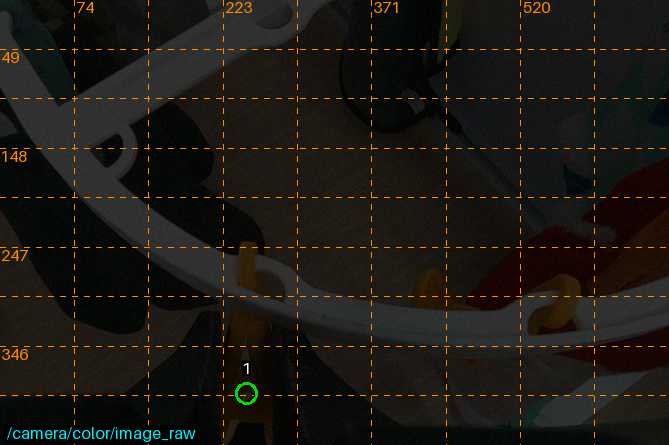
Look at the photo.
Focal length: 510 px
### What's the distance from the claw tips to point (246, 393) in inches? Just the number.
0.9

